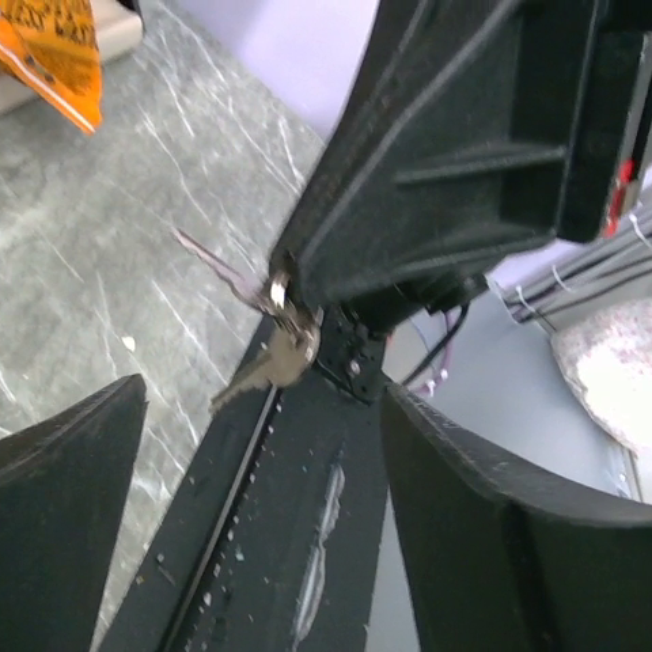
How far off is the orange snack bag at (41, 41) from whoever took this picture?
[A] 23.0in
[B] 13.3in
B
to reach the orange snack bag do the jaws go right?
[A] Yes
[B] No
B
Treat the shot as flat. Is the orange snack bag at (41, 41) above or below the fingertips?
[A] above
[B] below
A
